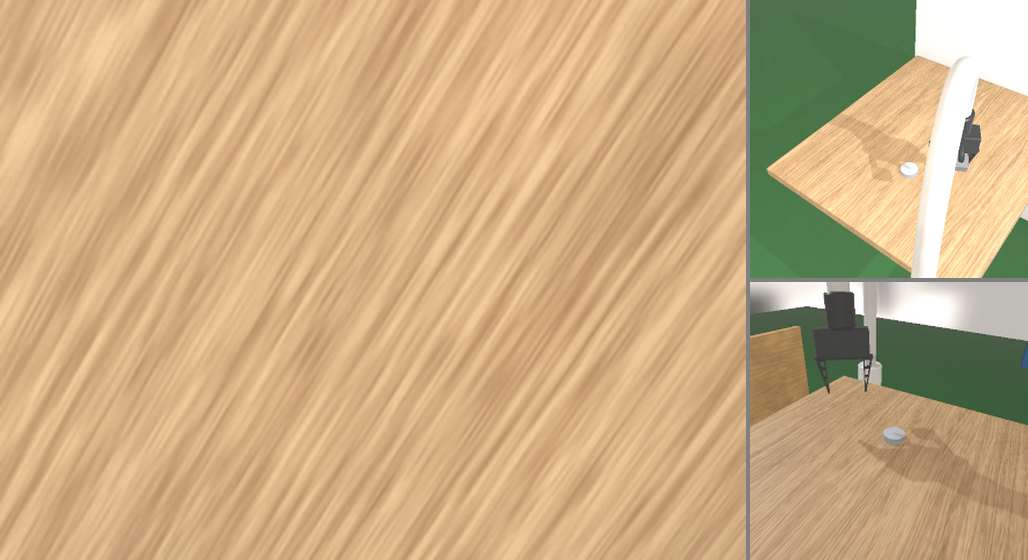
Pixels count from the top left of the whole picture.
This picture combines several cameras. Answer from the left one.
Prompt: What's the depth to the spot at 477,196? Roughly is fine.
Response: ~223 millimetres.

Prompt: For this image, determine the depth of the spot at 247,442. Roughly is fine.
Response: ~244 millimetres.

Prompt: distance between the spot at 477,196 and the spot at 706,64? Roughly is fine.
Response: ~55 millimetres.

Prompt: Do you think the spot at 706,64 or the spot at 421,455 is closer to the camera?
Response: The spot at 706,64.

